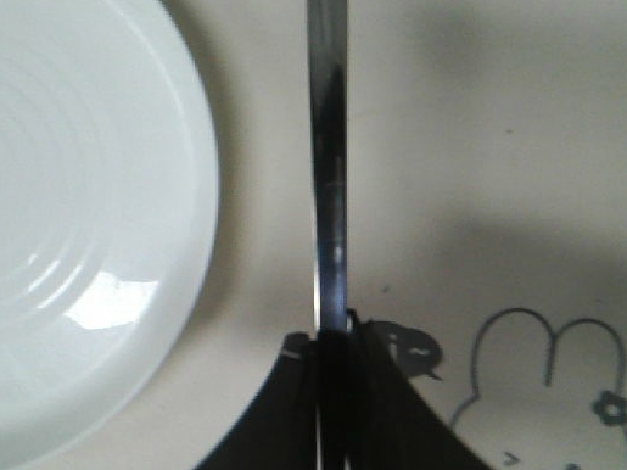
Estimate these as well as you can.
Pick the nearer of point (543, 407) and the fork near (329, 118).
The fork near (329, 118).

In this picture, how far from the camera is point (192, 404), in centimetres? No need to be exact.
20 cm.

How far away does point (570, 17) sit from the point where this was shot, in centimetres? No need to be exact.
19 cm.

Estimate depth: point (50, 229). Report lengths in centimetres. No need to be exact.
20 cm.

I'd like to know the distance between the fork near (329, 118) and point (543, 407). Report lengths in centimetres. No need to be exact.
15 cm.

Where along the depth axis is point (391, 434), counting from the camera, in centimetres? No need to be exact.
8 cm.

